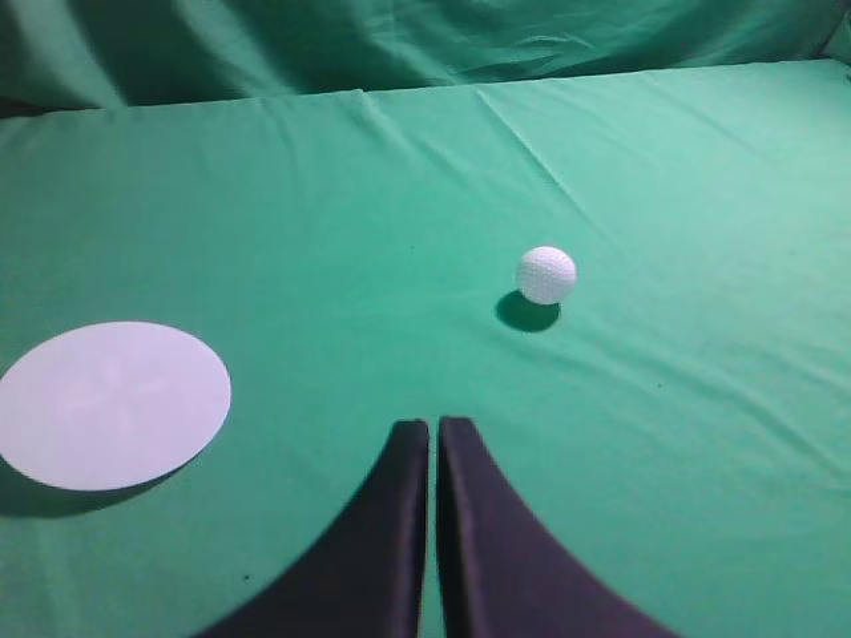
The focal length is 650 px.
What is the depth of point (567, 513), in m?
0.310
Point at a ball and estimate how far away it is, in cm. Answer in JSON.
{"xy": [548, 269], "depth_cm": 40.2}
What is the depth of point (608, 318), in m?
0.420
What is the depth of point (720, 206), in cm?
52.3
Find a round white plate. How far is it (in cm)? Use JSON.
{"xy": [111, 404], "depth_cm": 33.2}
